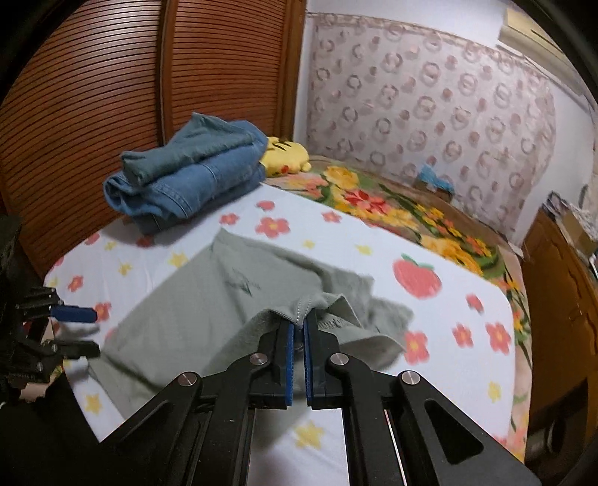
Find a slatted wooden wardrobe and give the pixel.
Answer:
(93, 94)

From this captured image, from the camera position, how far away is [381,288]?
288 mm

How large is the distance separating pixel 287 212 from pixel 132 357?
0.32m

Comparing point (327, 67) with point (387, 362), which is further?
point (327, 67)

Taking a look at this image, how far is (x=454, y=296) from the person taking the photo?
0.28 m

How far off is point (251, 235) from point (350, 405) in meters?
0.31

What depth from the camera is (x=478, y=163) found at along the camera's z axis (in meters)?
1.34

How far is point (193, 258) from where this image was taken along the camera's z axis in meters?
0.29

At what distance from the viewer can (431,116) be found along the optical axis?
1.40 metres

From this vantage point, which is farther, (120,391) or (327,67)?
(327,67)

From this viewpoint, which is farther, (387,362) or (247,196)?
(247,196)

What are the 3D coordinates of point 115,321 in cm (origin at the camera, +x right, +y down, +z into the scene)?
(-21.2, 7.8, 20.6)

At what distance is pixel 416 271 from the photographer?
0.32 meters

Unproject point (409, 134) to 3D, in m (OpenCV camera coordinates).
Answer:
(0.932, -0.993, 1.590)

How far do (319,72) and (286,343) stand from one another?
2.37 metres

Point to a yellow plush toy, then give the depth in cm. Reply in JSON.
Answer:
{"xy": [286, 155], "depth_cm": 108.9}

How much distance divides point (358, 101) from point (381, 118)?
257 mm

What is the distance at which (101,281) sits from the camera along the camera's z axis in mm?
243

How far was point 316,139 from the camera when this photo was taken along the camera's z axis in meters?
2.12
